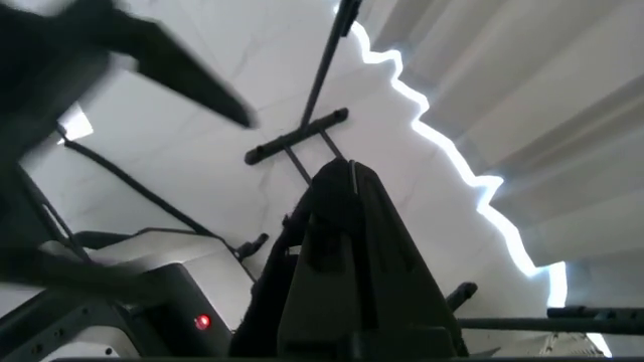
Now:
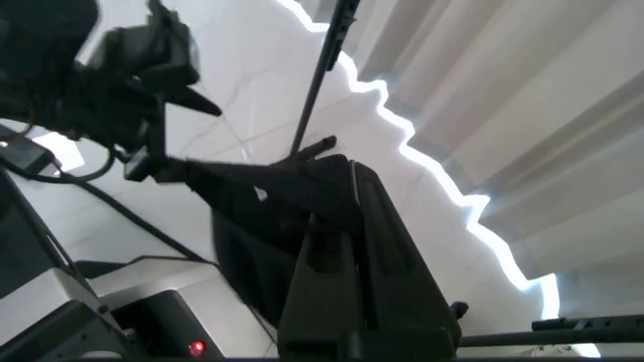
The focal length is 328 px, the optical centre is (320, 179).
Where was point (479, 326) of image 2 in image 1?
[489, 307]
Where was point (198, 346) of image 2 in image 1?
[204, 320]
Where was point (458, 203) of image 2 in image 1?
[470, 184]
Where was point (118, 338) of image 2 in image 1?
[120, 313]
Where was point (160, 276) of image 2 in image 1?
[166, 248]
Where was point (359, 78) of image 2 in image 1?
[373, 49]
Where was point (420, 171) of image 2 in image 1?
[432, 148]
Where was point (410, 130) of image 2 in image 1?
[424, 104]
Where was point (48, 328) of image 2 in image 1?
[48, 302]
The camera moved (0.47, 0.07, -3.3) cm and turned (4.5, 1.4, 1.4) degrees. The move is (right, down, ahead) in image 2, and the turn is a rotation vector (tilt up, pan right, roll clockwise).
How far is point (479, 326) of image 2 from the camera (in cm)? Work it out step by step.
Same point in image 1: (489, 307)
Lens distortion: small
With the camera's turn undone = (489, 307) rotated by (-4.5, -1.4, -1.4) degrees = (488, 332)
Disparity in x = 488 − 479 = 9 px, too small to triangulate
Estimated depth ≈ 105.5 cm
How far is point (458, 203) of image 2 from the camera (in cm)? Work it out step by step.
Same point in image 1: (470, 184)
Lens distortion: small
With the camera's turn undone = (470, 184) rotated by (-4.5, -1.4, -1.4) degrees = (461, 206)
Disparity in x = 461 − 458 = 3 px, too small to triangulate
Estimated depth ≈ 117.8 cm
